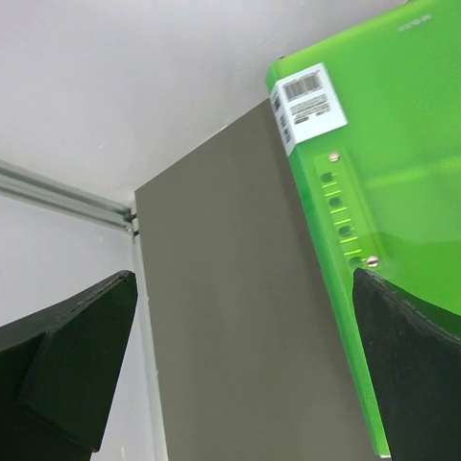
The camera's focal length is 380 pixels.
Tell me the sideways distance I'd have to cover to line up with the big green binder at 415,151. Use a full sentence. Answer: Relative to the jaws, the side-to-side position of the big green binder at 415,151 is 4.5 inches to the right.
How far forward of the tool tip is the small white label at 304,100, along the tool axis? Use a full sentence. Answer: For the fingertips to be even with the small white label at 304,100, the arm must advance 7.2 inches.
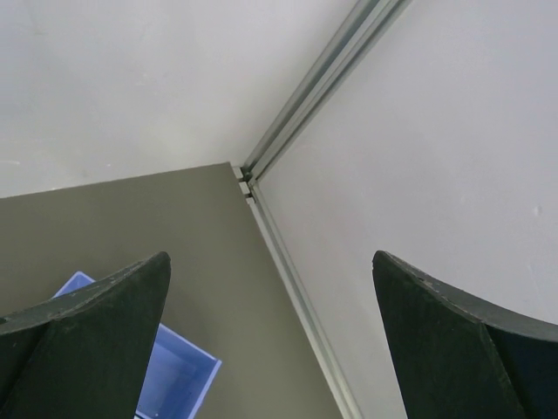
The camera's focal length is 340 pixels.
Tell me the sideways distance I'd have to cover to line up with the violet-blue bin at 180,373. Use a full sentence. Answer: Relative to the jaws, the side-to-side position of the violet-blue bin at 180,373 is 4.3 inches to the left.
How far forward of the tool tip is the violet-blue bin at 180,373, along the tool axis? Use a full sentence. Answer: For the fingertips to be even with the violet-blue bin at 180,373, the arm must advance 1.1 inches.
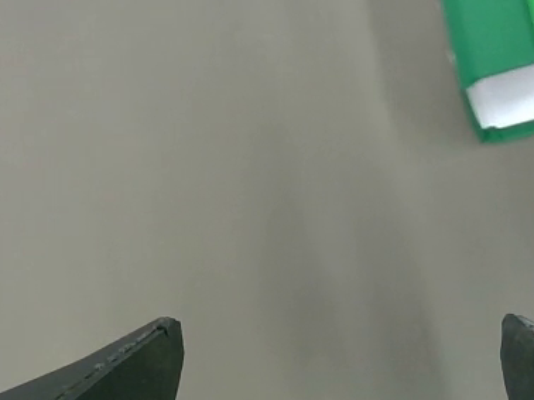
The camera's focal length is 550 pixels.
Tell me the sideways distance I'd have to cover to line up with the big green binder at 486,4. Use a full sentence. Answer: Relative to the jaws, the side-to-side position of the big green binder at 486,4 is 1.6 inches to the right.
How far forward of the tool tip is the big green binder at 486,4, along the tool axis? Use a full sentence. Answer: For the fingertips to be even with the big green binder at 486,4, the arm must advance 2.9 inches.
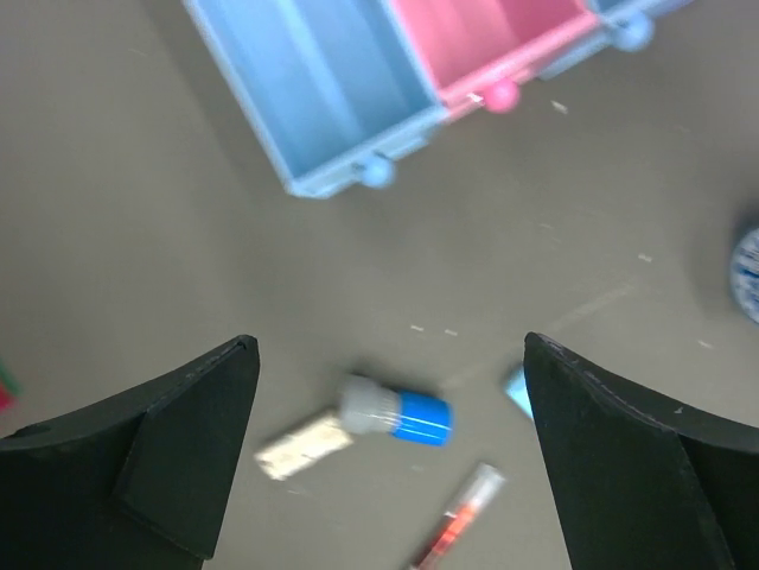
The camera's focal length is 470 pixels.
Tell me the sideways distance I'd have to cover to line up with the pink bin at 480,48. Use a full sentence. Answer: Relative to the jaws, the side-to-side position of the pink bin at 480,48 is 2.0 inches to the right.
How far forward of the tool tip is the pink bin at 480,48, along the tool axis? Use a full sentence. Answer: For the fingertips to be even with the pink bin at 480,48, the arm must advance 7.5 inches.
